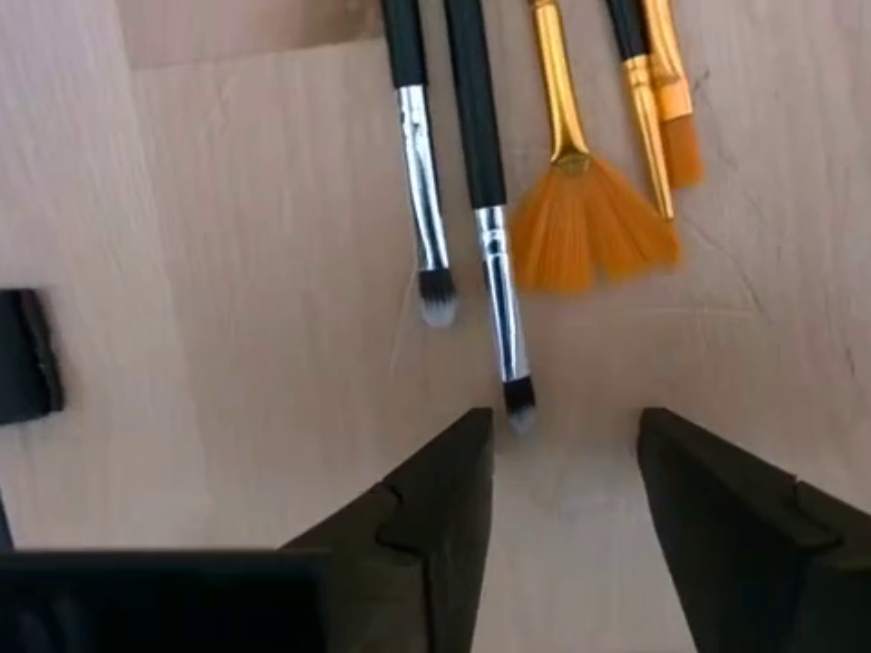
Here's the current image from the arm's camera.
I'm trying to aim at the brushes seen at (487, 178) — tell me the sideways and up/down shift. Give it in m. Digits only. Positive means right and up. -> (-0.014, 0.045)
